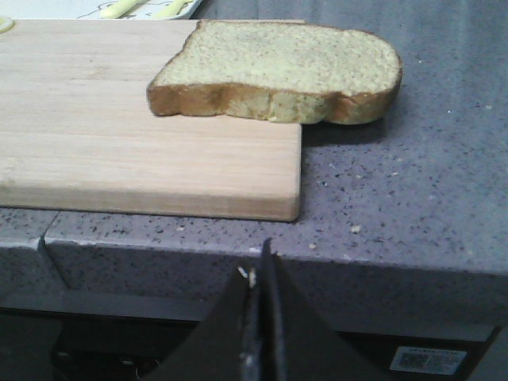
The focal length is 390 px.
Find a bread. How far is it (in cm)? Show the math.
Pixel: (282, 69)
Opposite edges: (165, 64), (401, 78)
Span in pixels = √((401 − 165)² + (78 − 64)²) = 236 px
True span ≈ 14.1 cm
Depth = focal length × true span / span in pixels = 390 × 14.1 / 236 = 23.3 cm
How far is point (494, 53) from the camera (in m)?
0.327
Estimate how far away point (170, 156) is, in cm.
19.9
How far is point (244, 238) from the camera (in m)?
0.174
